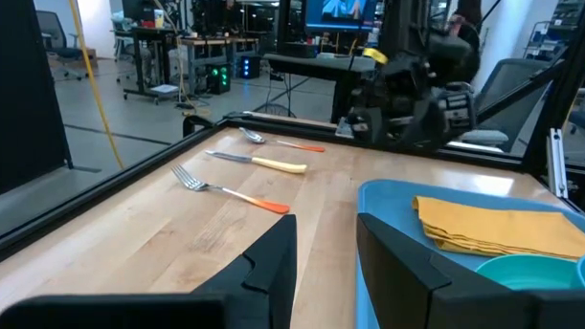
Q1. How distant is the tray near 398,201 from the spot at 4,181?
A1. 292 centimetres.

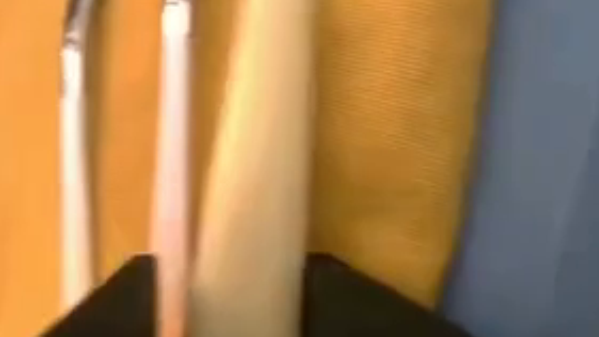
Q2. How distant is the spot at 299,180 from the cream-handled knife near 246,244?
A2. 1 centimetre.

